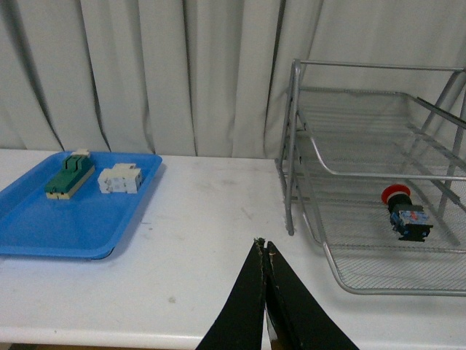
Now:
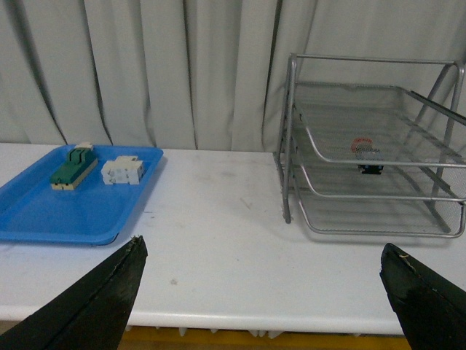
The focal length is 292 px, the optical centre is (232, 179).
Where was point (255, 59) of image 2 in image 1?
[257, 64]
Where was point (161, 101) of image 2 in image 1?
[160, 107]
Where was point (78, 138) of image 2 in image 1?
[75, 143]
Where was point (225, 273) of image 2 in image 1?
[226, 291]
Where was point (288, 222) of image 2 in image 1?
[291, 234]
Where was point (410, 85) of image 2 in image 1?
[416, 92]
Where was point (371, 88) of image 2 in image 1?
[376, 95]
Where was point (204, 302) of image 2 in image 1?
[204, 323]
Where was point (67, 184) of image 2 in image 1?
[62, 193]
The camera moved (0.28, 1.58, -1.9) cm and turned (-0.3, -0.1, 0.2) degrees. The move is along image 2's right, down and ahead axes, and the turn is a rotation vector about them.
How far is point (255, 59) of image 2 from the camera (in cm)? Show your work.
Same point in image 1: (257, 64)
Lens distortion: small
Corrected for the turn = (257, 64) rotated by (0.3, 0.1, -0.2) degrees = (257, 62)
Shift in y = 62 - 59 = 3 px, too small to triangulate
Depth ≈ 60.8 cm
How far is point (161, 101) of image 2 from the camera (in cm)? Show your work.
Same point in image 1: (160, 107)
Lens distortion: small
Corrected for the turn = (160, 107) rotated by (0.3, 0.1, -0.2) degrees = (160, 106)
Shift in y = 106 - 101 = 5 px, too small to triangulate
Depth ≈ 67.2 cm
